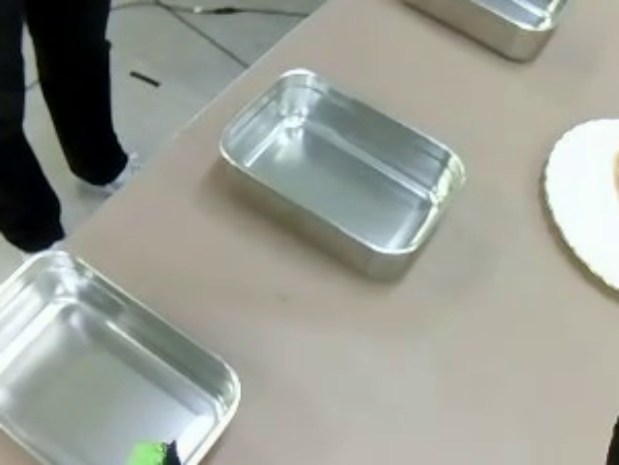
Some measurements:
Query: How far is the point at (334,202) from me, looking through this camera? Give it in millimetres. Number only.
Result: 634
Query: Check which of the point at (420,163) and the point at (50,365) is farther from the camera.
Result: point at (420,163)
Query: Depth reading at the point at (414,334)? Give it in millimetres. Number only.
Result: 579
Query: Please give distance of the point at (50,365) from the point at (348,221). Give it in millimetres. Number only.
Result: 268
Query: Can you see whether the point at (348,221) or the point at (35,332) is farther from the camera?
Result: point at (348,221)
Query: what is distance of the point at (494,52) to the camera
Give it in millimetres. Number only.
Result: 779
